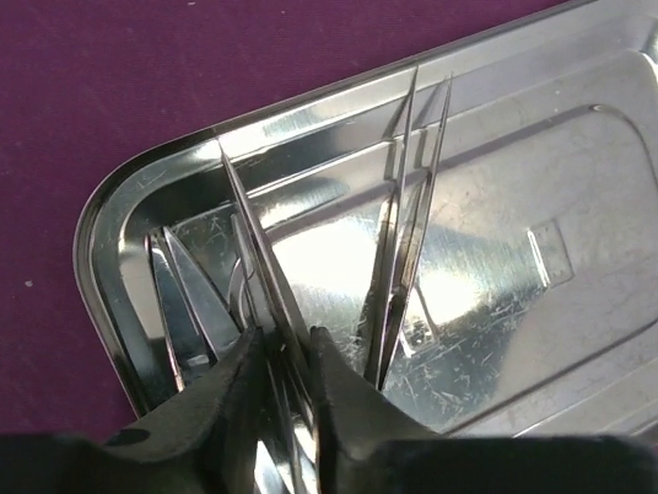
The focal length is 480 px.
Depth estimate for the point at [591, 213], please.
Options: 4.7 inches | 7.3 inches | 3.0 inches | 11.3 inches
7.3 inches
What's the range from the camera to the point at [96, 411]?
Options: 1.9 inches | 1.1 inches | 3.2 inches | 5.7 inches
5.7 inches
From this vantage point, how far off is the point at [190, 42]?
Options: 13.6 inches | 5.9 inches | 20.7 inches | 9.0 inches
5.9 inches
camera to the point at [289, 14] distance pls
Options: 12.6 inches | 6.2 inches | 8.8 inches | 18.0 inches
6.2 inches
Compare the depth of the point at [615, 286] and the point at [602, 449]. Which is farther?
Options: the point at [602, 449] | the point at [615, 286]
the point at [615, 286]
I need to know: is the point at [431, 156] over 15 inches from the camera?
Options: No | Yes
No
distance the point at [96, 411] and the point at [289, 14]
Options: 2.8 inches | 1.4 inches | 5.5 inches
5.5 inches
